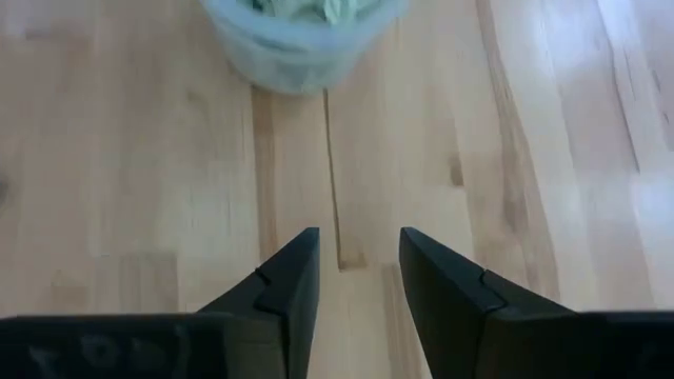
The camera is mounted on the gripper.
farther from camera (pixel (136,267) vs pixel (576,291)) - Pixel (576,291)
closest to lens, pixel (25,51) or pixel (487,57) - Pixel (25,51)
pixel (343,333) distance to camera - 19.3 cm
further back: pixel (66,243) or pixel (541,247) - Pixel (541,247)
